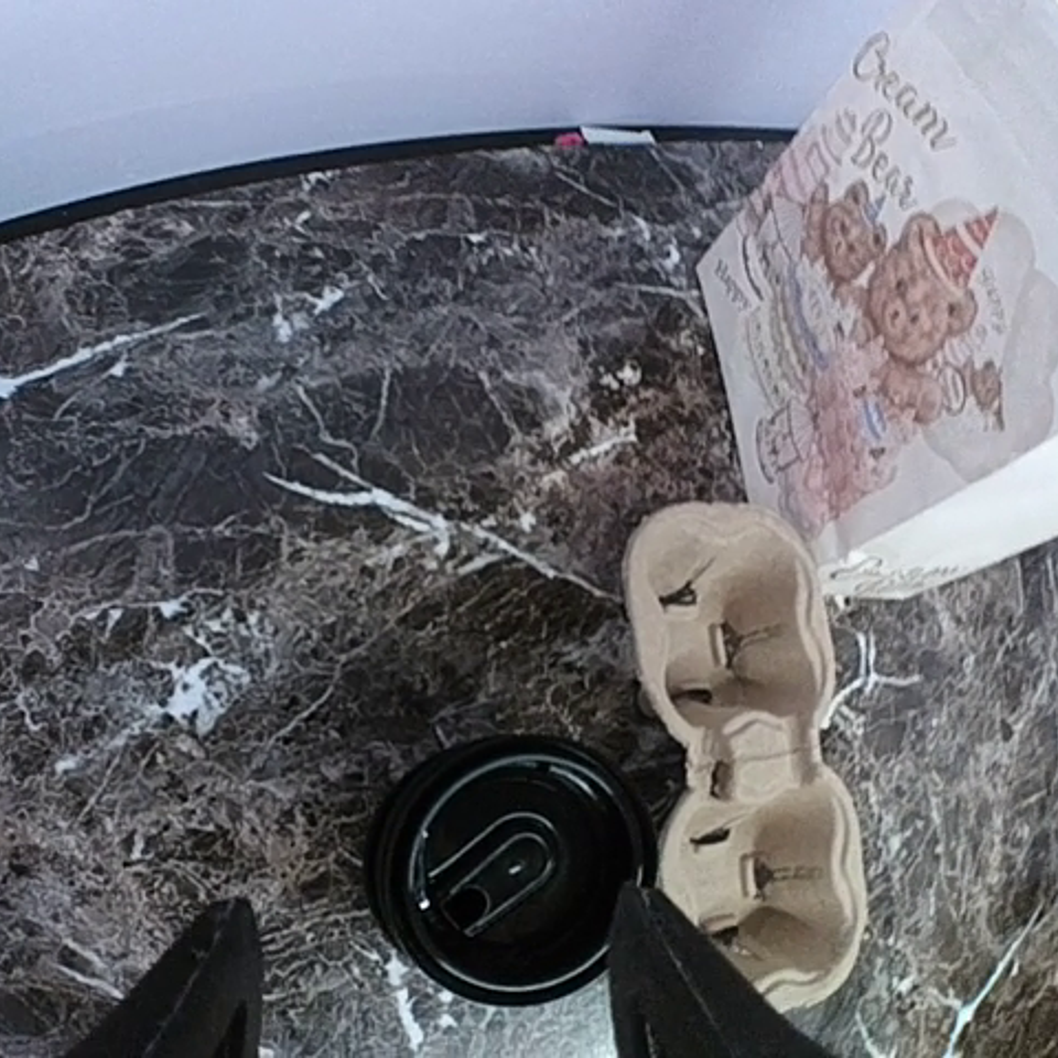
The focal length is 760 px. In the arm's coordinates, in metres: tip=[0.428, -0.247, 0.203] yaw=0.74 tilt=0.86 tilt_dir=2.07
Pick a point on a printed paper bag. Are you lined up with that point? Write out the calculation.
Printed paper bag: pixel (926, 285)
Going straight down, the gripper lands at: (301, 872)
Error right in the image ≈ 0.214 m
Error up in the image ≈ 0.197 m
Image right, in the arm's axes = (cos(yaw), sin(yaw)) = (cos(0.74), sin(0.74)) = (0.738, 0.674)
Image up, in the arm's axes = (-sin(yaw), cos(yaw)) = (-0.674, 0.738)
Move = error right × image right + error up × image up = 0.214 × (0.738, 0.674) + 0.197 × (-0.674, 0.738) = (0.025, 0.290) m
New position = tip + move = (0.428, -0.247) + (0.025, 0.290) = (0.453, 0.043) m
Length of the move = √(0.025² + 0.290²) = 0.291 m
Lined up (within 0.02 m)? 0.291 ≥ 0.02, so no
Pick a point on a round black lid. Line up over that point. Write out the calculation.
Round black lid: pixel (505, 849)
Going straight down, the gripper lands at: (301, 872)
Error right in the image ≈ 0.060 m
Error up in the image ≈ 0.008 m
Image right, in the arm's axes = (cos(yaw), sin(yaw)) = (cos(0.74), sin(0.74)) = (0.738, 0.674)
Image up, in the arm's axes = (-sin(yaw), cos(yaw)) = (-0.674, 0.738)
Move = error right × image right + error up × image up = 0.060 × (0.738, 0.674) + 0.008 × (-0.674, 0.738) = (0.039, 0.046) m
New position = tip + move = (0.428, -0.247) + (0.039, 0.046) = (0.467, -0.201) m
Length of the move = √(0.039² + 0.046²) = 0.060 m
Already lined up (within 0.02 m)? 0.060 ≥ 0.02, so no
